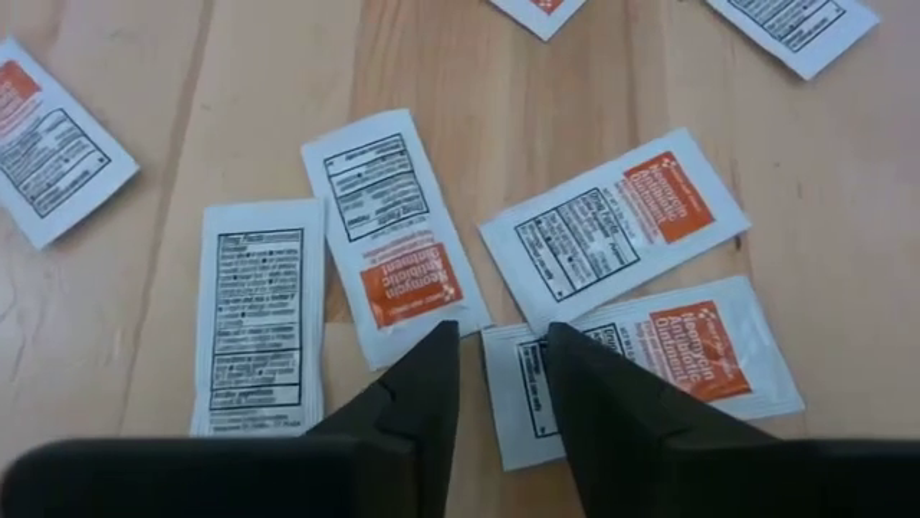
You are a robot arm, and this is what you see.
**Question:** What is the Euclidean distance from the gripper fingertips to the white packet seen at (394,242) (cm)?
**Answer:** Around 3.5 cm to the white packet seen at (394,242).

